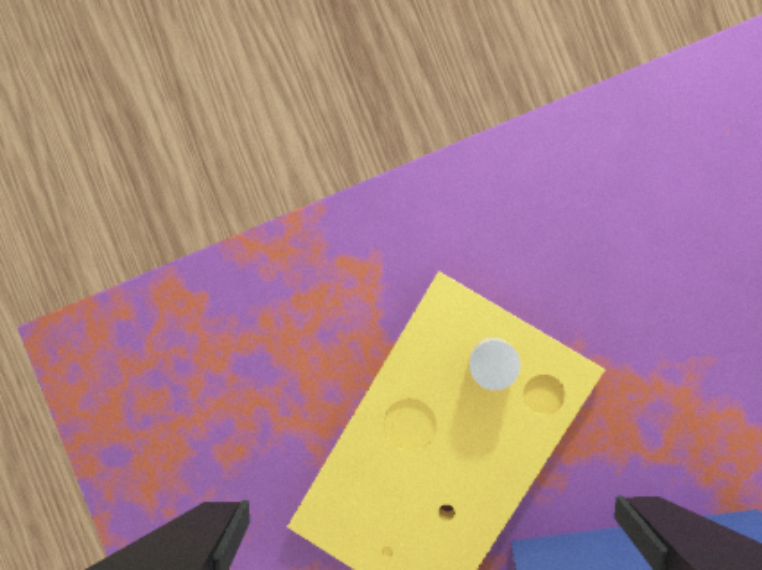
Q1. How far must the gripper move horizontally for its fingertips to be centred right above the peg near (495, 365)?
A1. around 27 millimeters

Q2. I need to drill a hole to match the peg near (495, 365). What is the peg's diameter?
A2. around 27 millimeters

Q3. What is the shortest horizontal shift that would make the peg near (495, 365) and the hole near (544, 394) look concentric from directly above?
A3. around 36 millimeters

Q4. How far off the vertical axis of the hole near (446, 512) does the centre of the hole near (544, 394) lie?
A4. around 93 millimeters

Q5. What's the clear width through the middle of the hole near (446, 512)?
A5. around 10 millimeters

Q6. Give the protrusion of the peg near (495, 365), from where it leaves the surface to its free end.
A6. around 27 millimeters

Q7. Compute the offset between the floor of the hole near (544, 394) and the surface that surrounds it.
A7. around 6 millimeters

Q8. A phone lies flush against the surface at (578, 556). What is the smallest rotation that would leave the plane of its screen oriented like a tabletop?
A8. around 90°

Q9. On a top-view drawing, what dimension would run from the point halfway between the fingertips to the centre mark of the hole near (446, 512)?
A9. around 81 millimeters

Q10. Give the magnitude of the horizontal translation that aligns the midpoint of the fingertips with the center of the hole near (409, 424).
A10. around 37 millimeters

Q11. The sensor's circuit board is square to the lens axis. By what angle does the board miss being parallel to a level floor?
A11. around 9°

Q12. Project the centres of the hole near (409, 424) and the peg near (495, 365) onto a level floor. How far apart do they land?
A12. around 63 millimeters

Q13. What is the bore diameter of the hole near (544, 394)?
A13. around 25 millimeters

